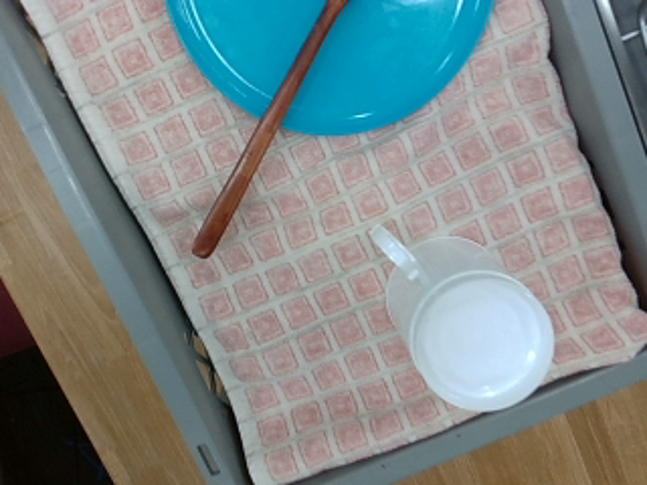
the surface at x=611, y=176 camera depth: 34 cm
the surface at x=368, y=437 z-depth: 36 cm
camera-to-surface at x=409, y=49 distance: 34 cm
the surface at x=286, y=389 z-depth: 38 cm
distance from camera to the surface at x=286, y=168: 36 cm
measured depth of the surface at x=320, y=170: 36 cm
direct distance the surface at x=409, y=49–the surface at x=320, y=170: 8 cm
